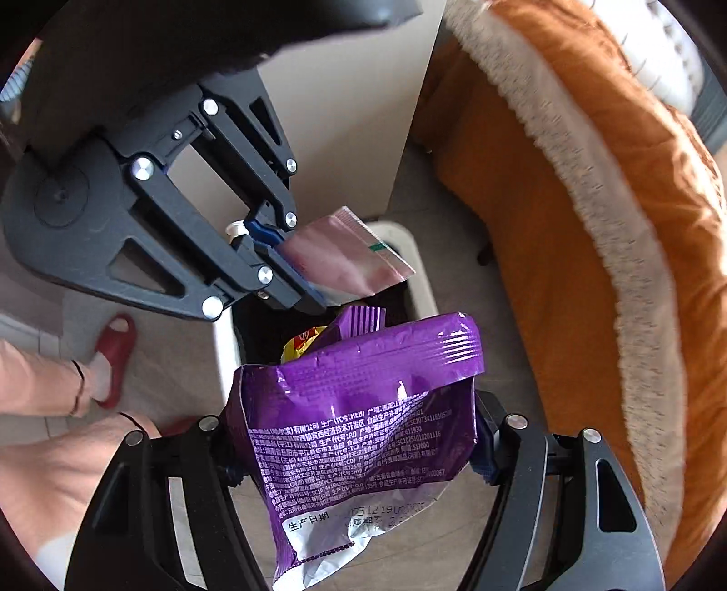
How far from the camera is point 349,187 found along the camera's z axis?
43.1 centimetres

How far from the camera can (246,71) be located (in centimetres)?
8.2

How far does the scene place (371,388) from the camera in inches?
2.72

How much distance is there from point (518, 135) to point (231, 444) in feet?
1.447

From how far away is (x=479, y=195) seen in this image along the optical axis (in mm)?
466

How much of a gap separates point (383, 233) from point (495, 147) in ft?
0.877

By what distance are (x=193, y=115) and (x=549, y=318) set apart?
0.478m

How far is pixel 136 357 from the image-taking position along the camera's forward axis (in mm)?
473

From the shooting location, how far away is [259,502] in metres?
0.415

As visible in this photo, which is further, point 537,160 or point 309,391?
point 537,160

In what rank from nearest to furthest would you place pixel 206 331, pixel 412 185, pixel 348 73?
pixel 348 73 → pixel 206 331 → pixel 412 185

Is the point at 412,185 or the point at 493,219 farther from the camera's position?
the point at 412,185

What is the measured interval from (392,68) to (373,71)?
22 millimetres

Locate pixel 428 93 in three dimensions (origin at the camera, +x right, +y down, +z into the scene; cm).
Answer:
(14.1, -43.5, 46.2)

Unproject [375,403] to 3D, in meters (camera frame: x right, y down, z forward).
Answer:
(0.004, 0.027, 0.069)

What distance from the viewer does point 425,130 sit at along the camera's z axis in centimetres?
56.0

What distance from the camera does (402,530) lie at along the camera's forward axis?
42.1 cm

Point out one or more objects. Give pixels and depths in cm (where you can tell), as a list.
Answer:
- red slipper (119, 350)
- purple bag (359, 409): 6.7 cm
